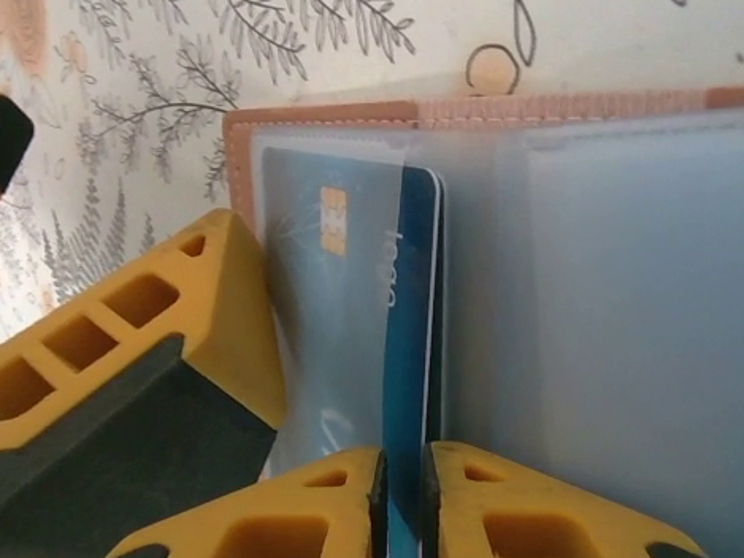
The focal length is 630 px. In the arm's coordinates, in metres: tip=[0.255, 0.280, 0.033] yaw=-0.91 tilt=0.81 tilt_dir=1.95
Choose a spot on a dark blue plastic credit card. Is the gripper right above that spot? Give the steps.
Dark blue plastic credit card: pixel (368, 298)
Going straight down, the gripper lands at: (462, 440)
Gap right in the picture: about -0.022 m
Gap up in the picture: about 0.019 m
Picture right, in the arm's axes = (cos(yaw), sin(yaw)) = (cos(-0.91), sin(-0.91)) = (0.614, -0.790)
Picture up, in the arm's axes = (-sin(yaw), cos(yaw)) = (0.790, 0.614)
Move = gap right * picture right + gap up * picture up = -0.022 * (0.614, -0.790) + 0.019 * (0.790, 0.614) = (0.002, 0.029) m
Goal = tip + move = (0.255, 0.280) + (0.002, 0.029) = (0.257, 0.309) m
Distance to move = sqrt(0.002^2 + 0.029^2) = 0.029 m
Lined up (within 0.02 m)? 0.029 >= 0.02, so no
